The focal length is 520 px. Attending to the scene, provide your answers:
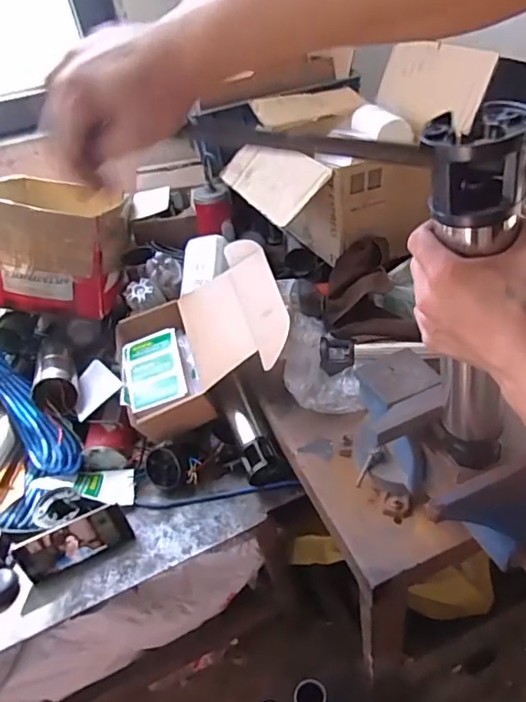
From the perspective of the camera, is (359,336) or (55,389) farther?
(55,389)

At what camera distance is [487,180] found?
367mm

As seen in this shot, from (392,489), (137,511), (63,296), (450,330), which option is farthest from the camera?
(63,296)

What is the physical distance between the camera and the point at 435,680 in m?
1.049

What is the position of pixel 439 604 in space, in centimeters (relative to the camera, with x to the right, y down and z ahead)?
(39.8, 57.4, 105.0)

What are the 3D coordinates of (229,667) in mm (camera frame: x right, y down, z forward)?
(-78, 785, 1185)

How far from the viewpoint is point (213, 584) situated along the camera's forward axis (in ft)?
3.595

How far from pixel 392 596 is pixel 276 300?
50.5cm

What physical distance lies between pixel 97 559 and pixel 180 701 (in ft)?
1.990

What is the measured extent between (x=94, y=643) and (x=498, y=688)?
35.86 inches

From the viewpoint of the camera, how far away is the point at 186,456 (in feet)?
2.970

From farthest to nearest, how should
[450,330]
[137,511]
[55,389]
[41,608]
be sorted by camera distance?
[55,389] > [137,511] > [41,608] > [450,330]

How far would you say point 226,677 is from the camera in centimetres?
116.7

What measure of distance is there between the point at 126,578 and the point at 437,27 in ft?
2.564

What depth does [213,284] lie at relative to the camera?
3.302ft

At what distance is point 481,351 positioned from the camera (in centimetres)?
36.4

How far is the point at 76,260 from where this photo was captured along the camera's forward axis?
104.7 centimetres

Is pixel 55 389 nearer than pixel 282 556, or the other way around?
pixel 55 389

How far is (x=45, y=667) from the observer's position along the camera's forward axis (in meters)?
1.017

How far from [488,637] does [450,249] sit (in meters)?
1.097

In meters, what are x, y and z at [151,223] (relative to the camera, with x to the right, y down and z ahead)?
(-0.244, -0.274, 1.271)

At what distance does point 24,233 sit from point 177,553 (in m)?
0.653

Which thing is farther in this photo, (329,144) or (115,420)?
(115,420)
